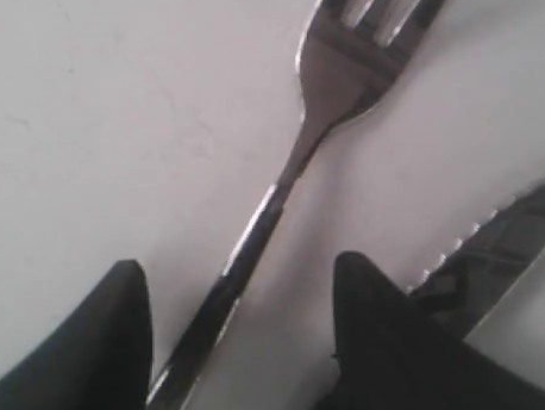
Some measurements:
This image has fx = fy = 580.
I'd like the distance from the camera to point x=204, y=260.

Point x=204, y=260 appears at a camera distance of 5.5 inches.

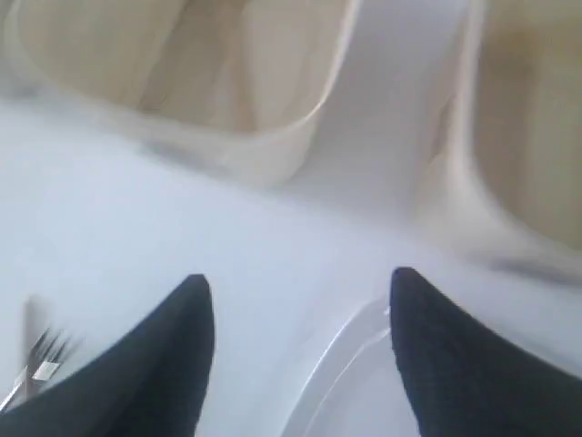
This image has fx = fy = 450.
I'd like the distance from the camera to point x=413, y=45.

Point x=413, y=45 appears at a camera distance of 16.9 inches.

